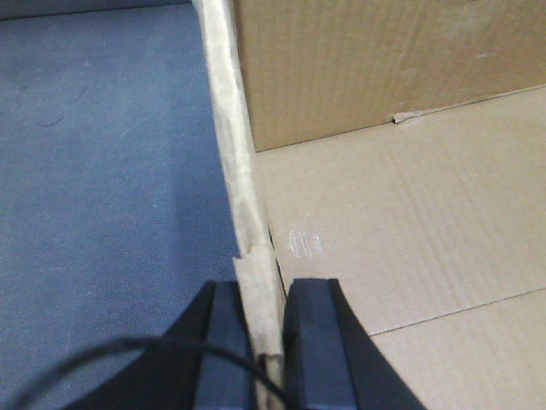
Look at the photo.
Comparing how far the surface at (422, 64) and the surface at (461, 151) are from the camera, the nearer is the surface at (422, 64).
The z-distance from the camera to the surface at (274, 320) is 9 centimetres.
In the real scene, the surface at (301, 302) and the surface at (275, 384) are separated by 2 centimetres, point to point.
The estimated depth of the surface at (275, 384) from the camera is 8 centimetres.
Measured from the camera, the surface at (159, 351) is 7 centimetres away.
